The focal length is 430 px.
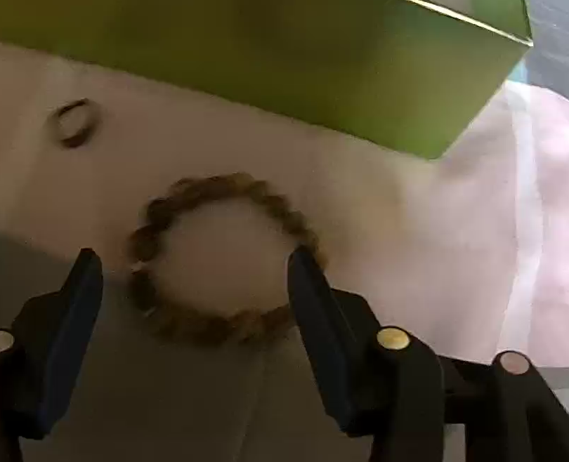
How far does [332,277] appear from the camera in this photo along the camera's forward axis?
5.82 inches

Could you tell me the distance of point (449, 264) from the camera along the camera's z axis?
155 millimetres

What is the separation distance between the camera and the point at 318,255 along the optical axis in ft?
0.49

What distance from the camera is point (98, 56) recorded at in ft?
0.50

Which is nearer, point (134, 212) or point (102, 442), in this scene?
point (102, 442)

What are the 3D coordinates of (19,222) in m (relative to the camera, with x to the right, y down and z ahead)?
(-0.096, 0.000, 0.137)

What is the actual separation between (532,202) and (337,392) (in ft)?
0.45

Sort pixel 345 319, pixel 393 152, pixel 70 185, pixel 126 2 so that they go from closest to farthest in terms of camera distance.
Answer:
pixel 345 319
pixel 126 2
pixel 70 185
pixel 393 152

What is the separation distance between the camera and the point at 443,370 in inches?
3.30

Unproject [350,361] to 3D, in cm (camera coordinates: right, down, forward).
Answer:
(1.3, 2.6, 8.2)

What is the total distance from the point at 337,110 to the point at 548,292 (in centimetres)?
11.8

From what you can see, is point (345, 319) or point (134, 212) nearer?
point (345, 319)

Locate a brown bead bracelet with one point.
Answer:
(226, 259)

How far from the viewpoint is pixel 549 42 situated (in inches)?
7.88

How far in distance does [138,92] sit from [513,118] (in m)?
0.17

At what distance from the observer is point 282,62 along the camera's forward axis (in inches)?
5.21

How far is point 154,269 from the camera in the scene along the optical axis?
0.462 ft

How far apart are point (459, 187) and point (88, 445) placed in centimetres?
16.3
